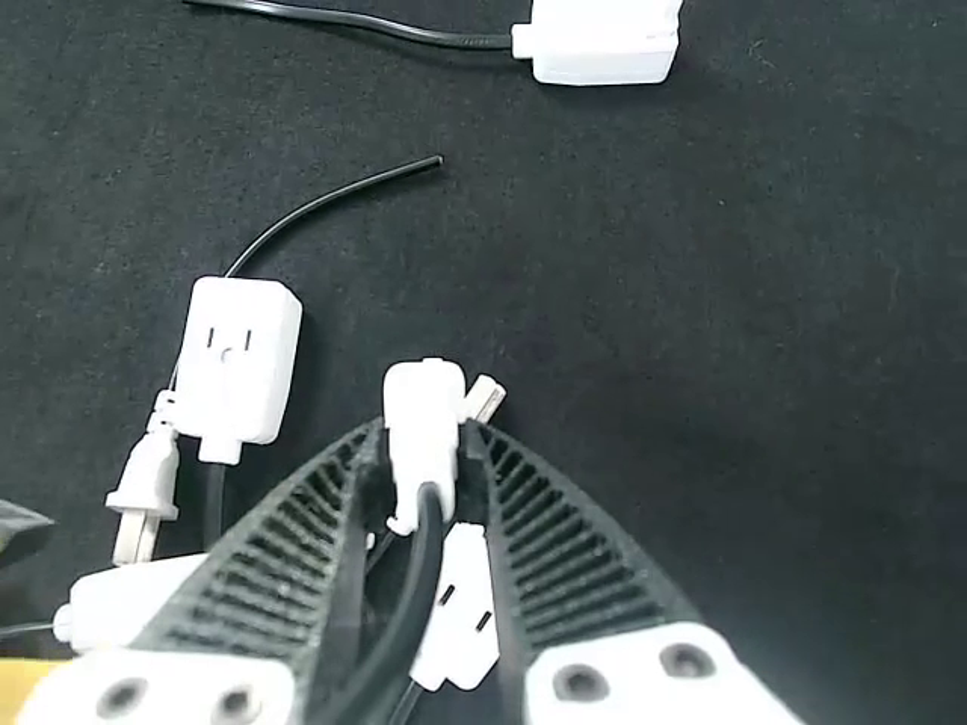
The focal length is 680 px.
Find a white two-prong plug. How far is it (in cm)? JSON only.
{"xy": [422, 416], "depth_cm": 12.9}
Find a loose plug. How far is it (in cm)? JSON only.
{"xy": [135, 500], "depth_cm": 19.6}
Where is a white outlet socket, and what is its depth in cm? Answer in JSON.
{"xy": [236, 360], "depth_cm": 20.6}
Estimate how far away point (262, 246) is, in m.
0.238
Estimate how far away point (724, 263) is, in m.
0.226
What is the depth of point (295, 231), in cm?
23.9
